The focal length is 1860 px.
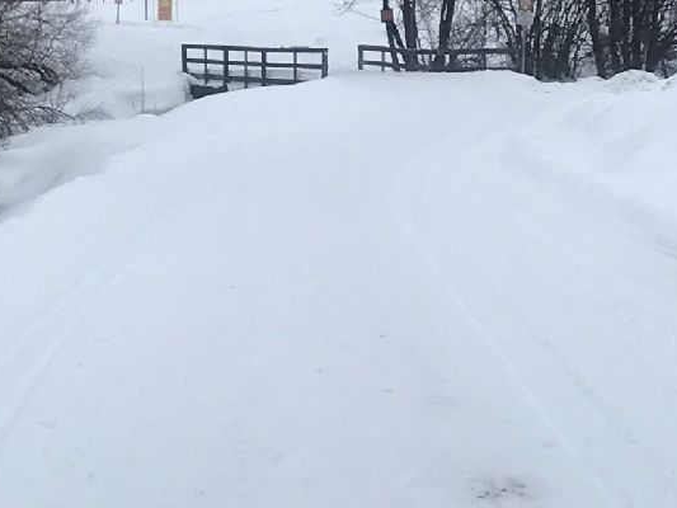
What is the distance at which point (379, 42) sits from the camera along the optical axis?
223 ft

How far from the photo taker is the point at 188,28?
6806cm

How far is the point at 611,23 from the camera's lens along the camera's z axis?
49.8 m

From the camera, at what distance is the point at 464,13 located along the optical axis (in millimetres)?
52984

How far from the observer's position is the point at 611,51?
5028 cm

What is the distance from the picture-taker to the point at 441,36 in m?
48.5

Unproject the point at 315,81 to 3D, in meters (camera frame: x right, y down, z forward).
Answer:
(-0.48, -3.58, 38.81)

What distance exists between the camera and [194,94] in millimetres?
47616

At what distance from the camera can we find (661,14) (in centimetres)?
5114

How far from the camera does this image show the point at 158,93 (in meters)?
47.5
